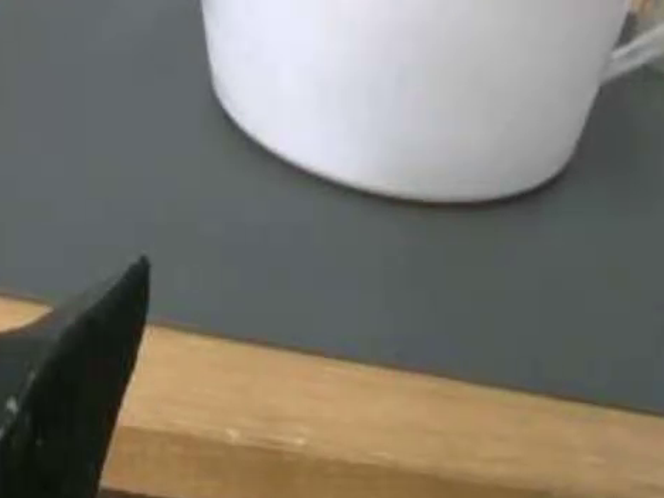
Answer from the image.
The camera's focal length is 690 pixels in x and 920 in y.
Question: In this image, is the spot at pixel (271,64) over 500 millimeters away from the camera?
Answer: No

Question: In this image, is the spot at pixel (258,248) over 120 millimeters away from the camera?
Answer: Yes

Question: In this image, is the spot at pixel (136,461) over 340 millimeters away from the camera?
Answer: No

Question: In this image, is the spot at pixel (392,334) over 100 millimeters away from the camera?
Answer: Yes

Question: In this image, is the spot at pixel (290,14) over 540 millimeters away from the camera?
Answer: No

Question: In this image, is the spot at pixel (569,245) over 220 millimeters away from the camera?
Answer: Yes

